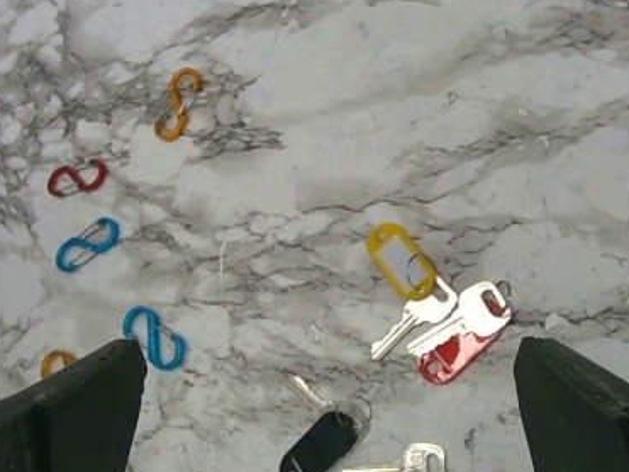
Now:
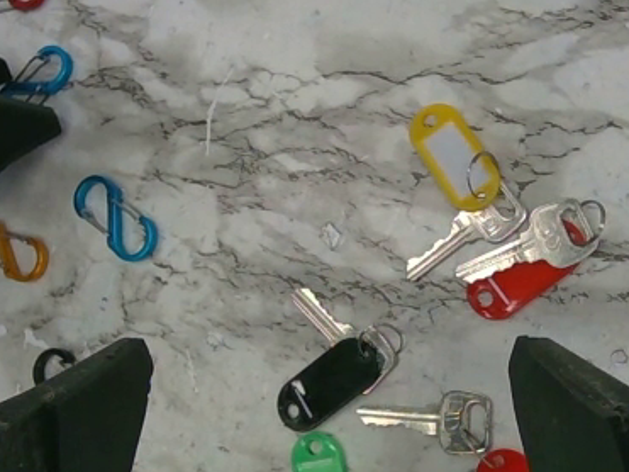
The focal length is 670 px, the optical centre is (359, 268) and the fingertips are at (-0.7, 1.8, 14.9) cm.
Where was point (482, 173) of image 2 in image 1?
[420, 270]
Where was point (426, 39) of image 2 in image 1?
[375, 177]
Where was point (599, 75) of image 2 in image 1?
[501, 187]
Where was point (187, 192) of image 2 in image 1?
[206, 312]
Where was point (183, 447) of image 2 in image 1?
out of view
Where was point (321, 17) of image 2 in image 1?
[298, 170]
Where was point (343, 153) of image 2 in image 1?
[319, 268]
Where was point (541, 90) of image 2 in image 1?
[461, 203]
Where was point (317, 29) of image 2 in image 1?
[296, 179]
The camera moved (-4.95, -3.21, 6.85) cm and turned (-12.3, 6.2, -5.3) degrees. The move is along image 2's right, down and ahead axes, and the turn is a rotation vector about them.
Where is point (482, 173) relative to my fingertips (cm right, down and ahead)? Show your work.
Match in image 1: (420, 270)
Lens distortion: small
Without the rotation = (420, 270) rotated by (12.3, -6.2, 5.3) degrees = (354, 127)
Shift in x = 354 - 482 = -128 px
Pixels from centre = 354 - 359 = -5 px
Depth = (focal length * move right - pixels from centre * move ahead) / shift = (670 * (-4.95) - (-5) * 6.85) / (-128) = (-3316.5 - (-34.25)) / (-128) = -3282.25 / (-128) = 25.6 cm
Right of the camera = (x - centre x) * depth / focal length = (482 - 359) * 25.6 / 670 = 4.7 cm
Down from the camera = (y - centre y) * depth / focal length = (173 - 268) * 25.6 / 670 = -3.6 cm
Offset = (right, down, depth) - fingertips = (4.7, -3.6, 25.6) - (-0.7, 1.8, 14.9) = (5.4, -5.4, 10.7) cm
Between the fingers? no
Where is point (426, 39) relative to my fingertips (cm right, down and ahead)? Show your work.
Match in image 1: (375, 177)
Lens distortion: small
Without the rotation = (375, 177) rotated by (12.3, -6.2, 5.3) degrees = (317, 22)
Shift in x = 317 - 426 = -109 px
Pixels from centre = 317 - 359 = -42 px
Depth = (focal length * move right - pixels from centre * move ahead) / shift = (670 * (-4.95) - (-42) * 6.85) / (-109) = (-3316.5 - (-287.7)) / (-109) = -3028.8 / (-109) = 27.8 cm
Right of the camera = (x - centre x) * depth / focal length = (426 - 359) * 27.8 / 670 = 2.8 cm
Down from the camera = (y - centre y) * depth / focal length = (39 - 268) * 27.8 / 670 = -9.5 cm
Offset = (right, down, depth) - fingertips = (2.8, -9.5, 27.8) - (-0.7, 1.8, 14.9) = (3.5, -11.3, 12.9) cm
Between the fingers? no
